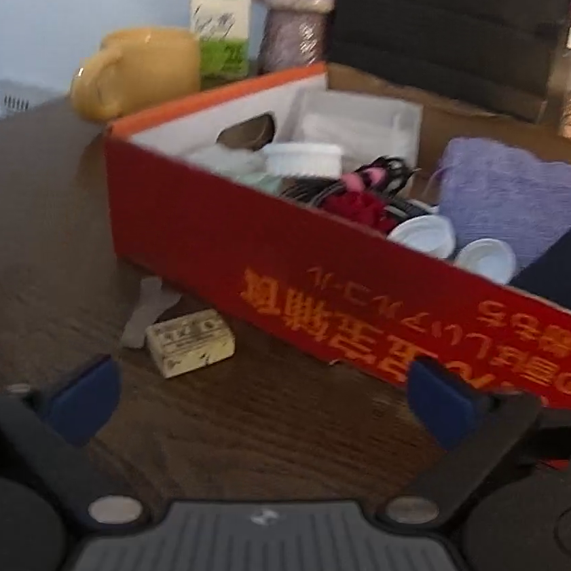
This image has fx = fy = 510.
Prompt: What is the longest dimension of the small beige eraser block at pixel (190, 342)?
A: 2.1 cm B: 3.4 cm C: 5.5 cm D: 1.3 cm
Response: B: 3.4 cm

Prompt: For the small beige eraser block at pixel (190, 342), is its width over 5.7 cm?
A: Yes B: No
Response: B: No

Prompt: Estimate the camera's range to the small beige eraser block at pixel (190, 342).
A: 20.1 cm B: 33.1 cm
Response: A: 20.1 cm

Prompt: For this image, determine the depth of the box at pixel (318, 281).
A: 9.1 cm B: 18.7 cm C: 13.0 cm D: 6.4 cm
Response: B: 18.7 cm

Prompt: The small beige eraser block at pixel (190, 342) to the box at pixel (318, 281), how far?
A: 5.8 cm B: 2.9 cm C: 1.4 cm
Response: A: 5.8 cm

